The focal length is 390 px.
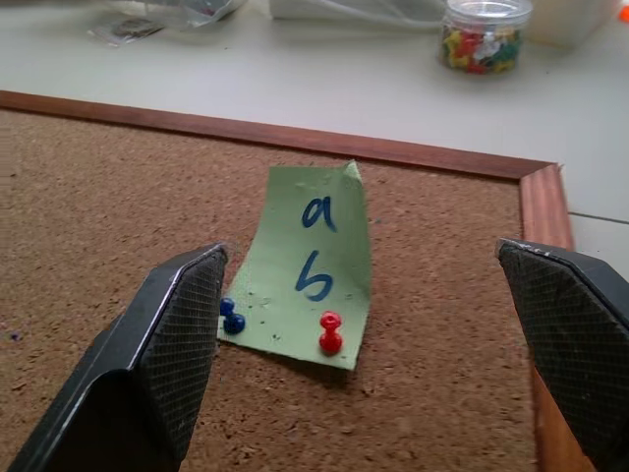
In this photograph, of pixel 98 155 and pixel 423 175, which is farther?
pixel 98 155

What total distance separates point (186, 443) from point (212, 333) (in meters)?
0.02

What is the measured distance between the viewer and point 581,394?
0.07 m

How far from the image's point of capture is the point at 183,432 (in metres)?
0.07

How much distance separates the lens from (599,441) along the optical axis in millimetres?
63

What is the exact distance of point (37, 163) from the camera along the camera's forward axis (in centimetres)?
20.5

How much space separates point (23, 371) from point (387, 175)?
16.3 centimetres

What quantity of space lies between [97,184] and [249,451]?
0.15 m

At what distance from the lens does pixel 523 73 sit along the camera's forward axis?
29.0cm

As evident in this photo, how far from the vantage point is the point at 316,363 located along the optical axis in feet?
0.40

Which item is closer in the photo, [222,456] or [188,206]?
[222,456]

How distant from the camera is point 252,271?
148mm

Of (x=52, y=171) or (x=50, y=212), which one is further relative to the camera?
(x=52, y=171)

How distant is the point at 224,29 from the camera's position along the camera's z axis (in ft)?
1.24

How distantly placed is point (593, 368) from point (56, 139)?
264 millimetres

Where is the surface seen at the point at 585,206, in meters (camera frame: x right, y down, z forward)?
(0.134, -0.014, 0.185)

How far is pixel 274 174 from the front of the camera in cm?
15.8

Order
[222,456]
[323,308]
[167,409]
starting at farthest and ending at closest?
[323,308] > [222,456] > [167,409]

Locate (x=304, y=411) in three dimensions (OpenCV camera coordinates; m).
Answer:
(-0.002, 0.051, 0.111)

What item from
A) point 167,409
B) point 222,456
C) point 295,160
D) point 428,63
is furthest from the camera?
point 428,63

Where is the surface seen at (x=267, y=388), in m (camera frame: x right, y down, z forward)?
(-0.013, 0.047, 0.116)

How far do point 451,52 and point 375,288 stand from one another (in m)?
0.24

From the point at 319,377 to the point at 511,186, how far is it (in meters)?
0.13
